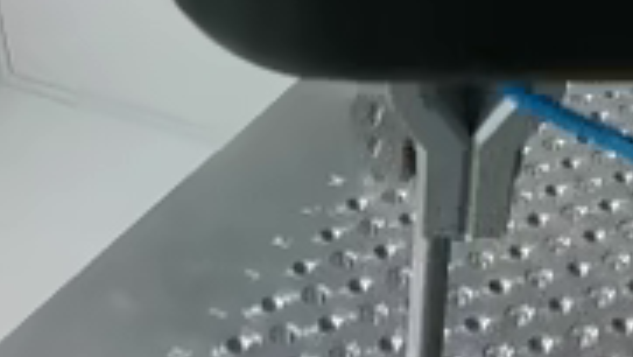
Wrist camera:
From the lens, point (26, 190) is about 5 feet away.
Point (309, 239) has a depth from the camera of 1 foot.
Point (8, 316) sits 4 feet from the camera.
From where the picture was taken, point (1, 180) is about 5 feet away.
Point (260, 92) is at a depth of 5 feet.
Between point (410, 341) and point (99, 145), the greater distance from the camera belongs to point (99, 145).
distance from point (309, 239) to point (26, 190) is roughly 4 feet
